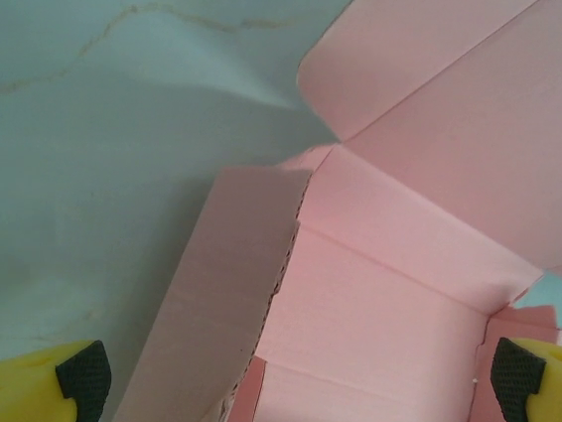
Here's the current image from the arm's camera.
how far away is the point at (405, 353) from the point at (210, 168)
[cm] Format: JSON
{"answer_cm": 13.1}
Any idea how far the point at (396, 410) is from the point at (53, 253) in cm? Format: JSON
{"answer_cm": 16.5}
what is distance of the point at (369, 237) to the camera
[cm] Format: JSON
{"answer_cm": 17.9}
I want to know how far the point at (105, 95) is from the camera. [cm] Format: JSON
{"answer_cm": 13.4}
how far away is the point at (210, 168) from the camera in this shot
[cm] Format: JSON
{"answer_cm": 15.4}
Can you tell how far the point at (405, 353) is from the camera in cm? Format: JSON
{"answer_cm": 19.1}
